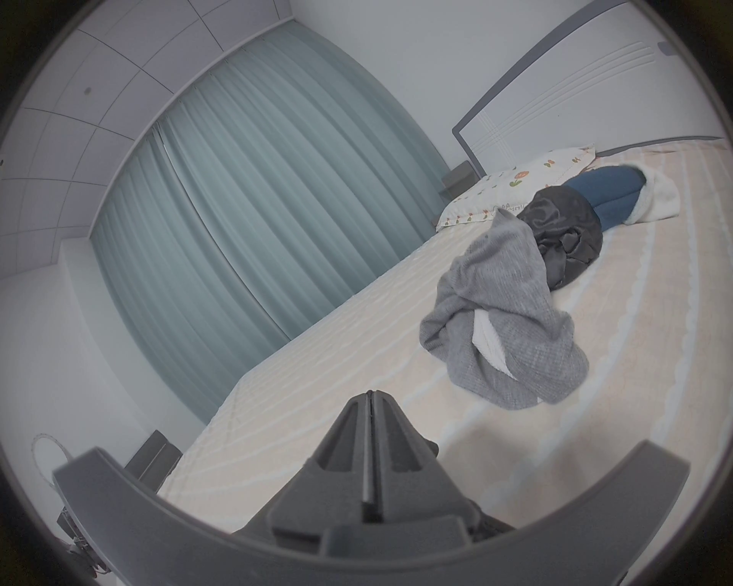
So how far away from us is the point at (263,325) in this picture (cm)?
Around 137.4 centimeters.
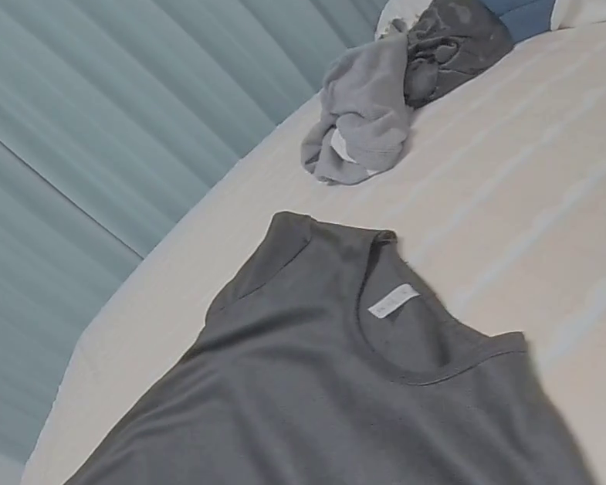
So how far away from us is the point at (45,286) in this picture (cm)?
Around 173.6 centimeters.
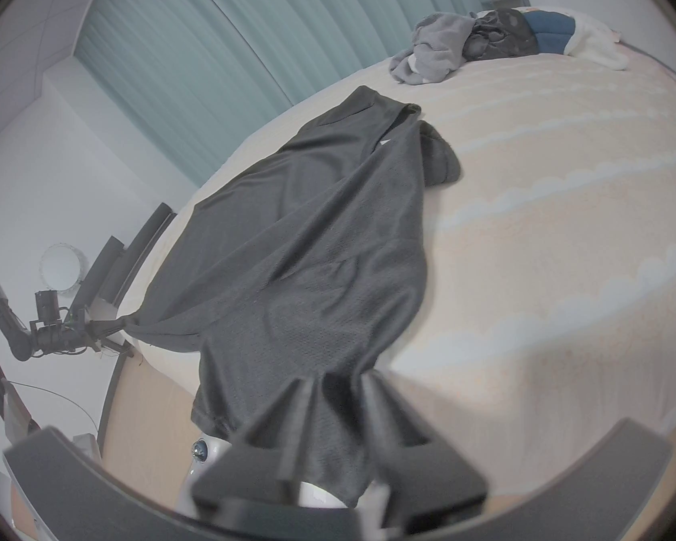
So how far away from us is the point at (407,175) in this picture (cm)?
Around 14.7 centimeters.
